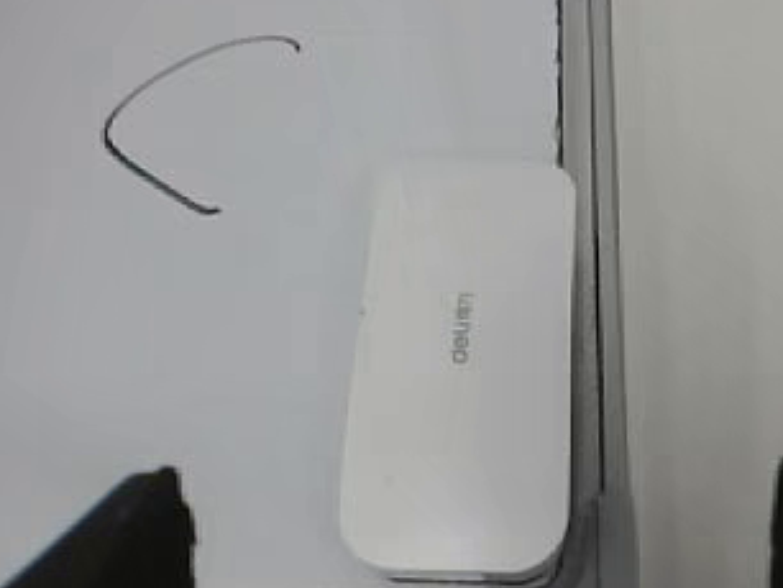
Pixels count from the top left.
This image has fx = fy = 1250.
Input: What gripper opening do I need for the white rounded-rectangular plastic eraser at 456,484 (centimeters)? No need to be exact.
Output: 6cm
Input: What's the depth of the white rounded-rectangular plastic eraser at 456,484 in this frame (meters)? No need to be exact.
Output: 0.33m
